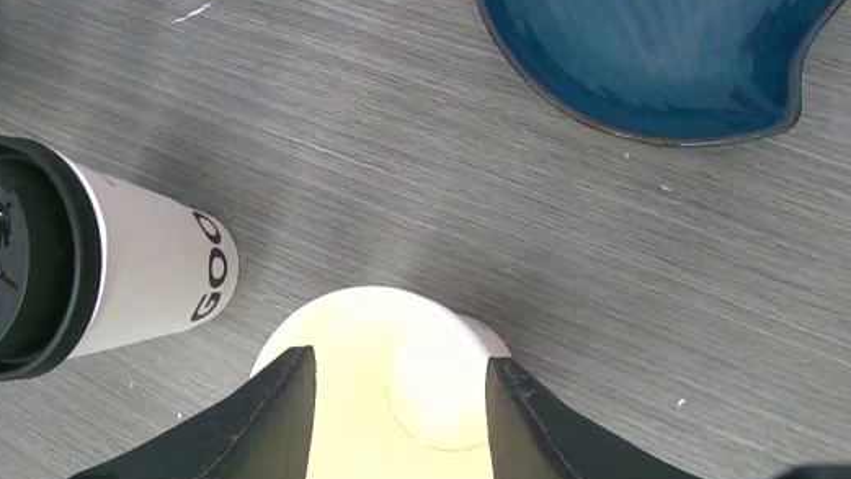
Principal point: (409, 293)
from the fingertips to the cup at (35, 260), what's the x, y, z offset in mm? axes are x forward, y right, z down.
(58, -119, -29)
